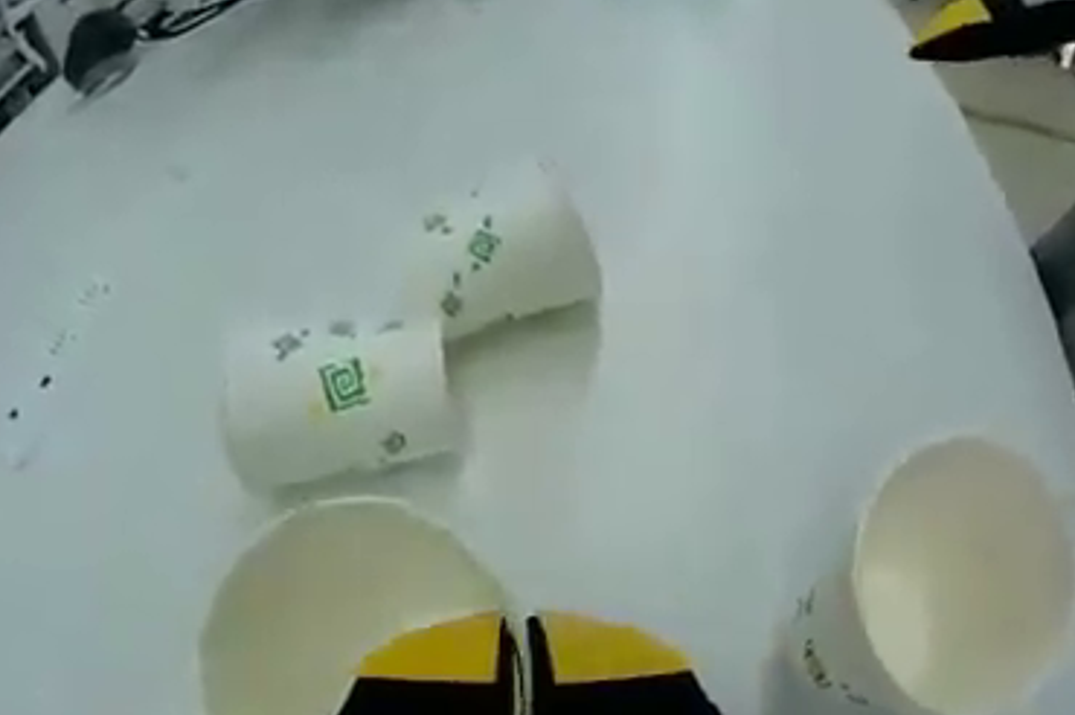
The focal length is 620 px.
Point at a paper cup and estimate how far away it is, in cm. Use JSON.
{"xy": [321, 399], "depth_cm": 21.4}
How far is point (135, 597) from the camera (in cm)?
23.3
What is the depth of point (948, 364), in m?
0.245
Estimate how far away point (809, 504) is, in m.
0.221
